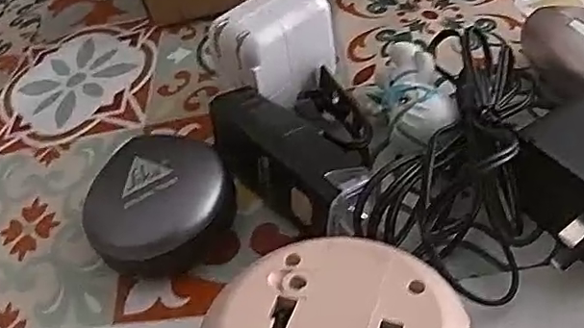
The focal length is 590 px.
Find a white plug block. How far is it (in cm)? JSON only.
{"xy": [274, 44], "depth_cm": 21.4}
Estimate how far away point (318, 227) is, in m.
0.186
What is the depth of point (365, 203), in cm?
17.7
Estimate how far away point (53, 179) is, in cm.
24.7
